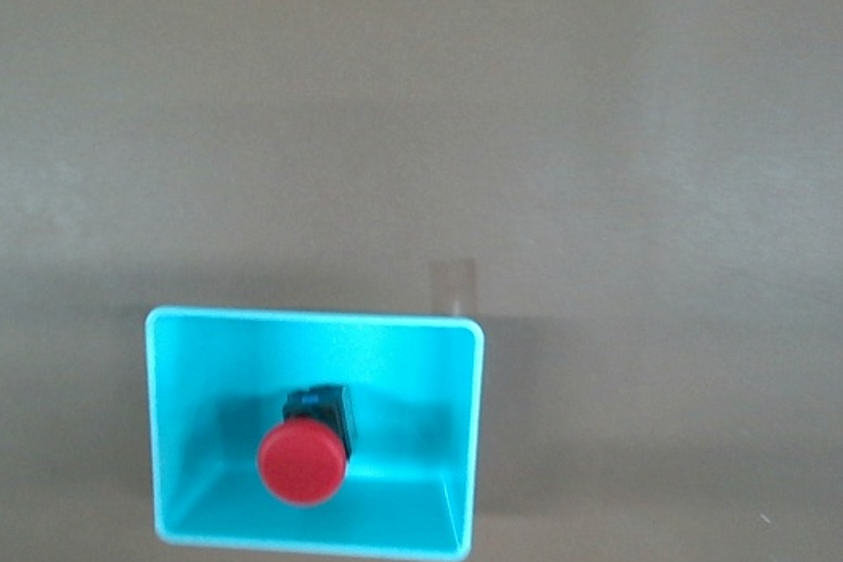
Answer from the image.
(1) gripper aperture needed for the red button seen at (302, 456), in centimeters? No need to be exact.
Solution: 4
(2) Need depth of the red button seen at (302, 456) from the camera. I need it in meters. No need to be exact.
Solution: 0.27
